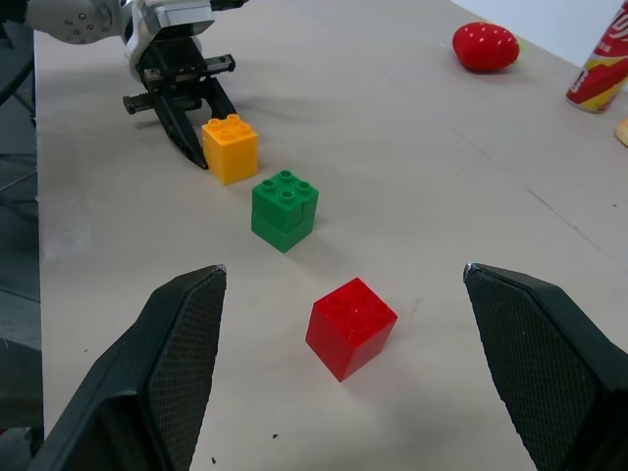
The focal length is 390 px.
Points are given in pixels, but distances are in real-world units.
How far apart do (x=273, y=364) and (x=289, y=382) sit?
1.3cm

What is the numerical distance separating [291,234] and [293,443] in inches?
4.71

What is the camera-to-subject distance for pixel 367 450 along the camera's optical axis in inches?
6.99

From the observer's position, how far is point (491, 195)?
1.104 ft

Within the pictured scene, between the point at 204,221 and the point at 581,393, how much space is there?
24.0 cm

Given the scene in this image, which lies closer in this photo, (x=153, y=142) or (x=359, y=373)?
(x=359, y=373)

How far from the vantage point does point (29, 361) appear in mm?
429

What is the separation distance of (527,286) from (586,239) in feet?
0.965

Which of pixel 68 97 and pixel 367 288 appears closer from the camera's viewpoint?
pixel 367 288

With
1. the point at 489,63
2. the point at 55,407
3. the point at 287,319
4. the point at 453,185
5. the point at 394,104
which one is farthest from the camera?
the point at 489,63

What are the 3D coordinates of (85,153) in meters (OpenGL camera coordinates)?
(-0.175, 0.064, -0.300)

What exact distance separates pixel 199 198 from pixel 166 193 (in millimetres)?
24

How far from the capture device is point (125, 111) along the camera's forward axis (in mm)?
346

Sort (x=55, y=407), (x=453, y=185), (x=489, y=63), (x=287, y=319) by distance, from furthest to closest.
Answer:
(x=489, y=63)
(x=453, y=185)
(x=287, y=319)
(x=55, y=407)

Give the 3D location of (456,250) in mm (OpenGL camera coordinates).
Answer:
(105, -11, -280)

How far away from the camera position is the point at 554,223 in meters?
0.321

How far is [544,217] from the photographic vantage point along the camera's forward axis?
32.5cm

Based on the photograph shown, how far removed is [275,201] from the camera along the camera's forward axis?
0.233 m

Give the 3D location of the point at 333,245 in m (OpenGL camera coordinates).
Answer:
(0.015, -0.007, -0.269)

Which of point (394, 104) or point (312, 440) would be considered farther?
point (394, 104)

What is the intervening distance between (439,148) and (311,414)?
11.35 inches

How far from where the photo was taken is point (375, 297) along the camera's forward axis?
192mm

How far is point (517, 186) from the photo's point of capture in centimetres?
35.3
